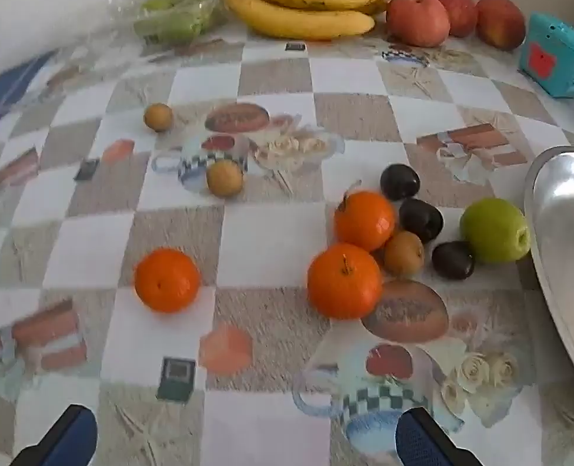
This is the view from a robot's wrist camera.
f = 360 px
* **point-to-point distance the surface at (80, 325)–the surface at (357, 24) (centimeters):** 38.7
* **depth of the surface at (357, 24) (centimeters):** 34.6
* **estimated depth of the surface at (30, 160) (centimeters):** 29.0
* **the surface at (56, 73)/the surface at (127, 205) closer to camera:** surface at (127, 205)
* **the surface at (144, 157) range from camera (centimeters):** 27.3
